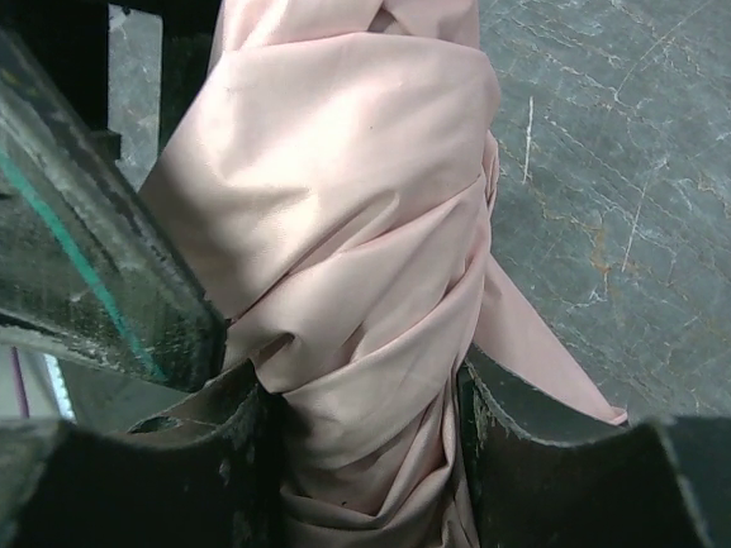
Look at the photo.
Judging by eye, the surface at (27, 108) is 0.063 metres from the camera.
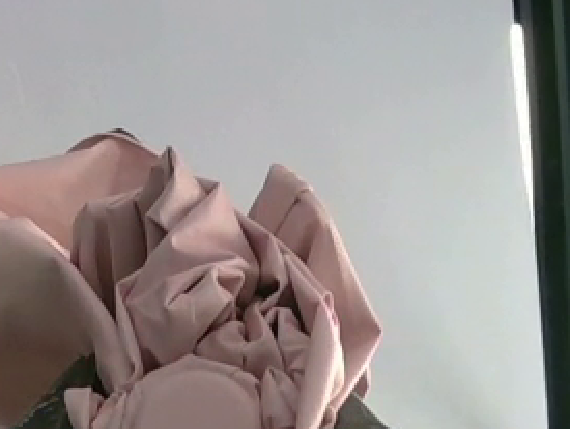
Judging by eye, the surface at (498, 162) is 0.970 metres from the camera.
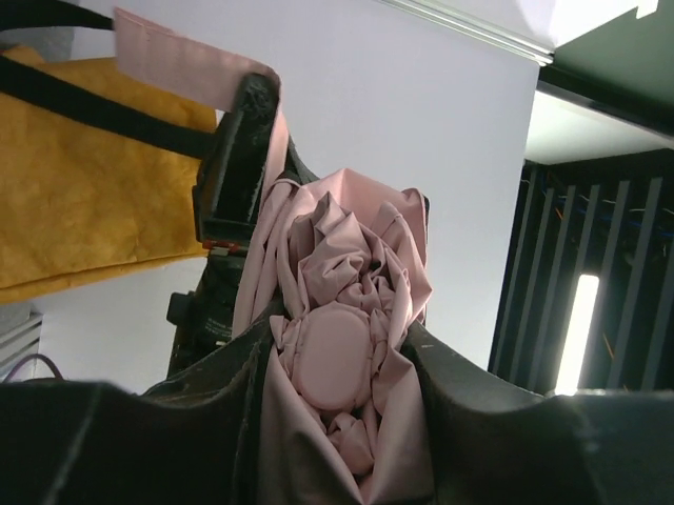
Judging by eye, the surface at (538, 243) is 2.377 metres from the camera.
